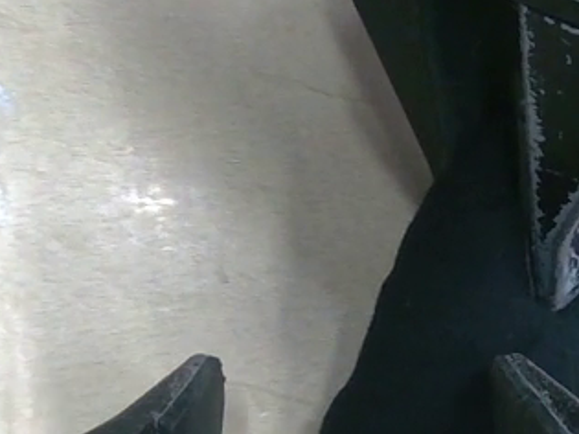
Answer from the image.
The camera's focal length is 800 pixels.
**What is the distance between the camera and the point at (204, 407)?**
I'd estimate 12.9cm.

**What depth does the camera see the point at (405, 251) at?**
Close to 16.3cm.

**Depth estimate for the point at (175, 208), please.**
I'd estimate 17.9cm.

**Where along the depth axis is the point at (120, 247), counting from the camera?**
17.4cm, roughly.

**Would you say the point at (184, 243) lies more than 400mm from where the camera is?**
no

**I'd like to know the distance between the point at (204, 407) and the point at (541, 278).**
It's about 7.2cm.

